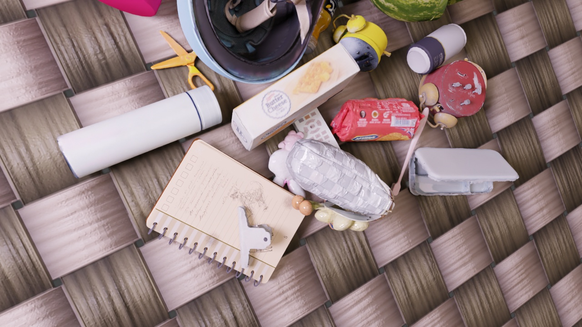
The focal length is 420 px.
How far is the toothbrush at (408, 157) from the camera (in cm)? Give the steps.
Opposite edges: (427, 108), (393, 195)
Actual size across the view: about 18.2 cm
Apparent size = sqrt((427 - 393)^2 + (195 - 108)^2) = 93 px
Depth = focal length * actual size / apparent size = 420 * 18.2 / 93 = 82.2 cm
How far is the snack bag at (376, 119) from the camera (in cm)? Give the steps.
Opposite edges: (332, 120), (422, 118)
Actual size across the view: about 16.6 cm
Apparent size = sqrt((422 - 332)^2 + (120 - 118)^2) = 90 px
Depth = focal length * actual size / apparent size = 420 * 16.6 / 90 = 77.5 cm
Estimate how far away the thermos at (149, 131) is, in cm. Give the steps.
Opposite edges: (64, 158), (216, 100)
Actual size across the view: about 24.5 cm
Apparent size = sqrt((216 - 64)^2 + (158 - 100)^2) = 163 px
Depth = focal length * actual size / apparent size = 420 * 24.5 / 163 = 63.1 cm
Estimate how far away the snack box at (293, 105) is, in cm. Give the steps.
Opposite edges: (234, 134), (353, 58)
Actual size across the view: about 22.8 cm
Apparent size = sqrt((353 - 234)^2 + (134 - 58)^2) = 141 px
Depth = focal length * actual size / apparent size = 420 * 22.8 / 141 = 67.9 cm
